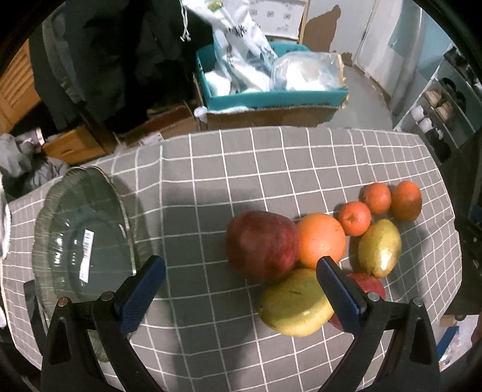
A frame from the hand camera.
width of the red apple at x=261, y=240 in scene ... 60 mm
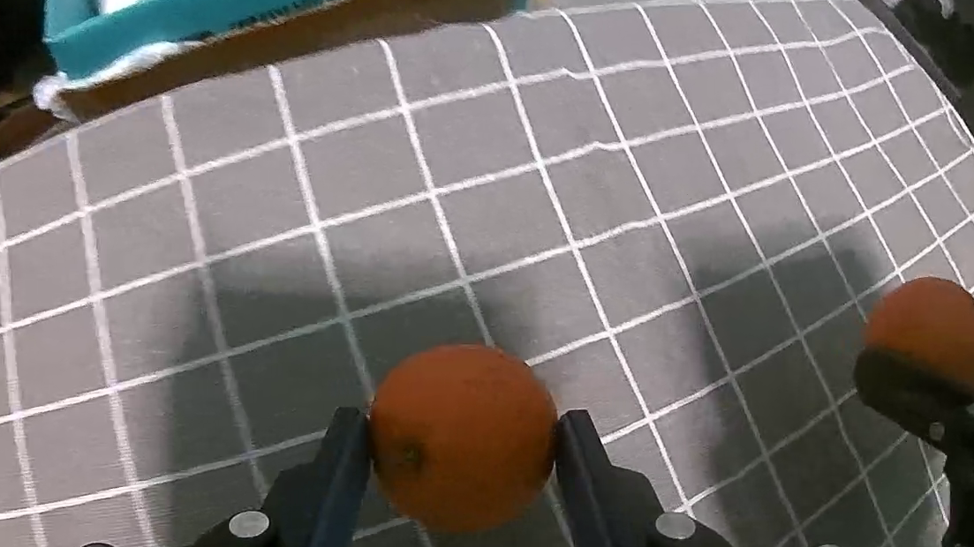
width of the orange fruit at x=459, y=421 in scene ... 38 mm
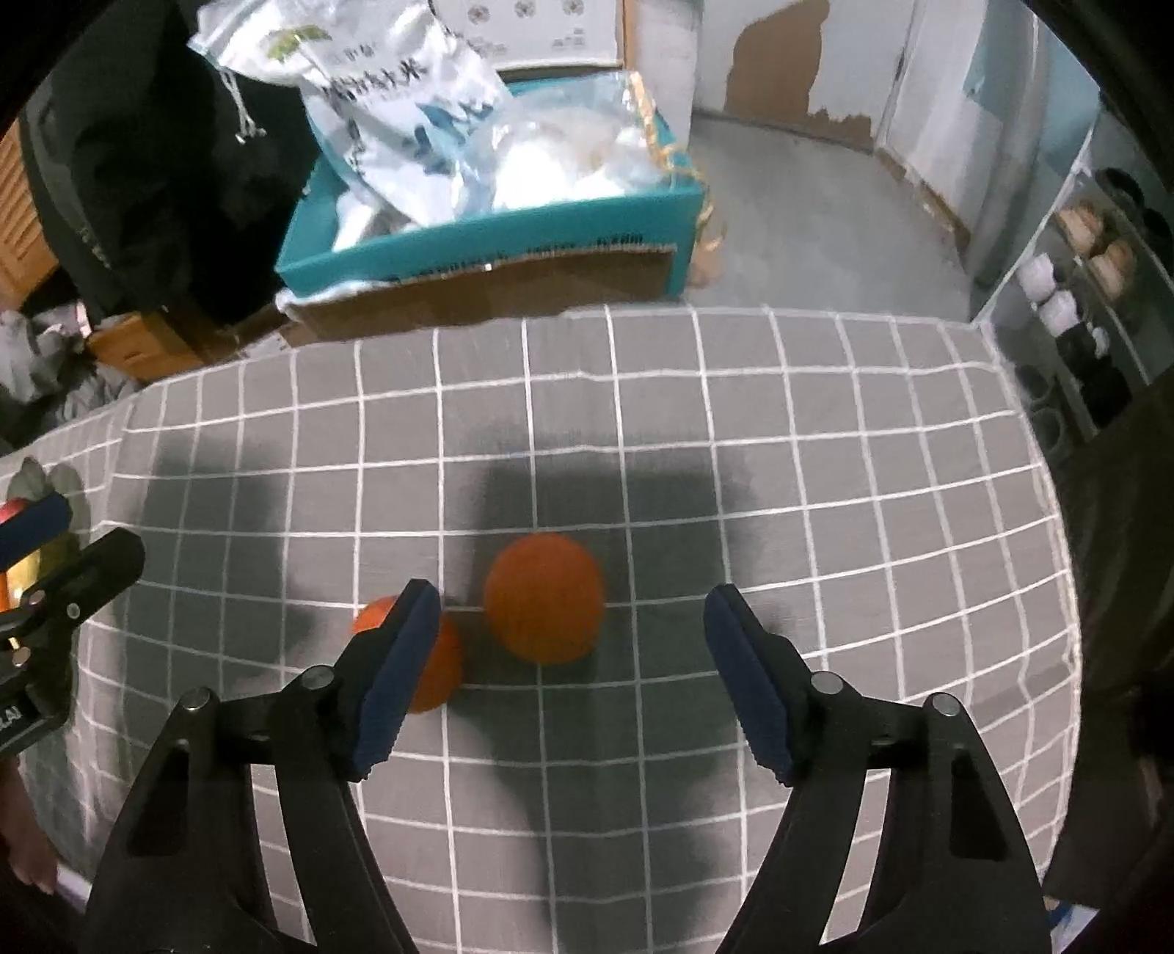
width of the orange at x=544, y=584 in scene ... 41 mm
